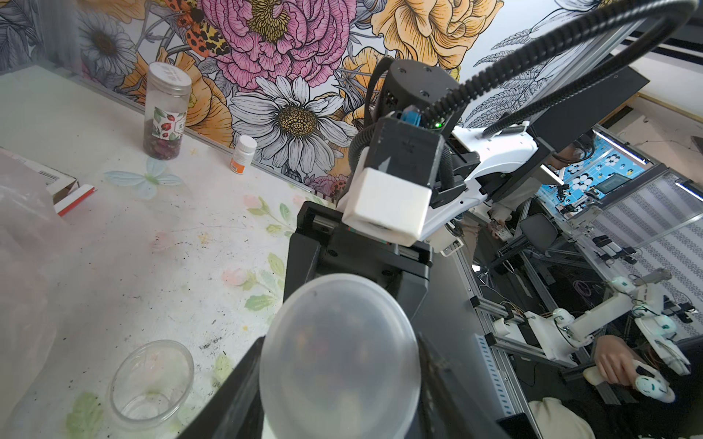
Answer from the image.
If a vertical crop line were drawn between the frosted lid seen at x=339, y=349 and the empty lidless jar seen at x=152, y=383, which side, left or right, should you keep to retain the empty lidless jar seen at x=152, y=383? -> left
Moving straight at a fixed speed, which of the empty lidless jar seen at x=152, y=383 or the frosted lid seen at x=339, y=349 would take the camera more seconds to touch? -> the empty lidless jar
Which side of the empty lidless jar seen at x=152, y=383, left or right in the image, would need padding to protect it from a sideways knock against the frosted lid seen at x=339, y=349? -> right
